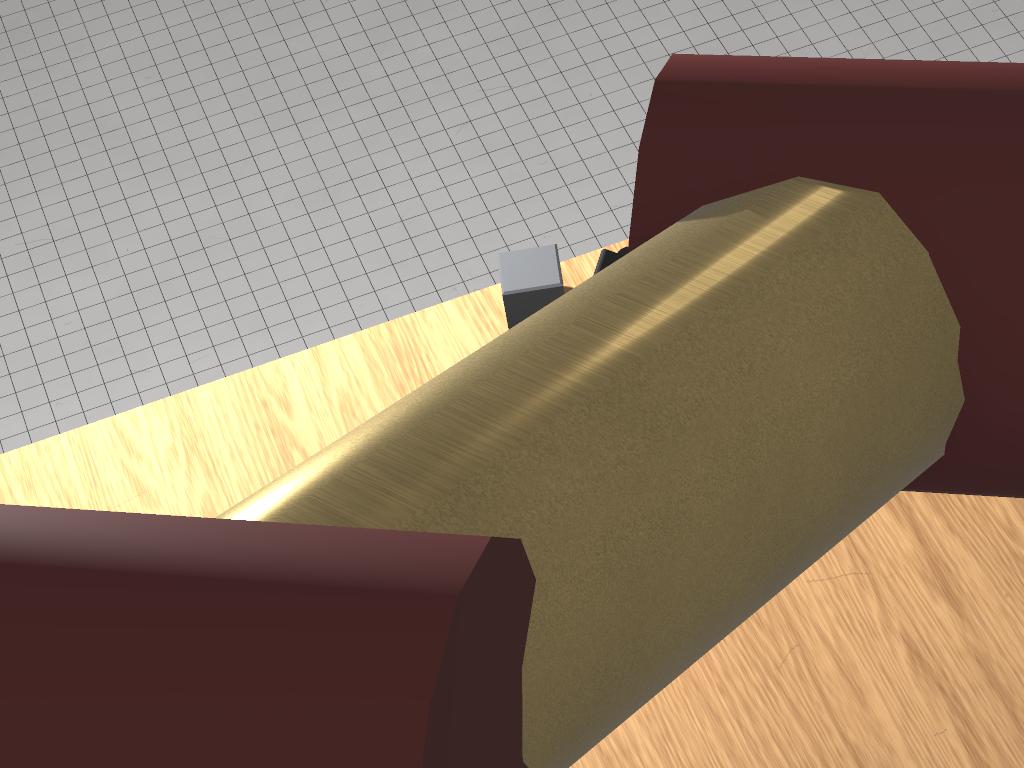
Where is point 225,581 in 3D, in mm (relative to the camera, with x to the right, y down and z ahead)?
(-49, 34, 481)

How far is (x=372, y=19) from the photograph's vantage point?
2.38m

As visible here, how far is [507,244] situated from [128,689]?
1708 mm

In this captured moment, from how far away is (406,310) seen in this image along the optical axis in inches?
83.97

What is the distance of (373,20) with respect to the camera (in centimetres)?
237.7

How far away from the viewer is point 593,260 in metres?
1.21

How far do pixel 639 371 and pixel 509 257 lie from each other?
2.007ft

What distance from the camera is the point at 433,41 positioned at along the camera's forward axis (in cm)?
234.8

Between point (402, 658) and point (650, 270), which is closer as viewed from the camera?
point (402, 658)

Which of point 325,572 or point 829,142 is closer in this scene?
point 325,572

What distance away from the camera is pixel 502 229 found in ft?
7.15

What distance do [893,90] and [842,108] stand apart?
0.01m

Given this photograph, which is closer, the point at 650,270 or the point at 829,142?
the point at 650,270

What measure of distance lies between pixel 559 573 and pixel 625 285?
0.09 m

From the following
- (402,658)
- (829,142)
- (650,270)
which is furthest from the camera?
(829,142)

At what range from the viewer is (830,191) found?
639 mm

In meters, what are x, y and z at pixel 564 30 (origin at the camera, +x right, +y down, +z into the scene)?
(0.043, -0.292, 2.335)

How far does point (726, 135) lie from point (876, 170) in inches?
1.43

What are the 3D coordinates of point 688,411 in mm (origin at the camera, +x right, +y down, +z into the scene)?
(36, 6, 571)

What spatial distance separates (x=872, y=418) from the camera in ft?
2.00

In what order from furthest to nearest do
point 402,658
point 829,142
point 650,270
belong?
point 829,142 → point 650,270 → point 402,658

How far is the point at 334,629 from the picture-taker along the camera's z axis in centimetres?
47.1

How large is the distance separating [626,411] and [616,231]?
1604 millimetres
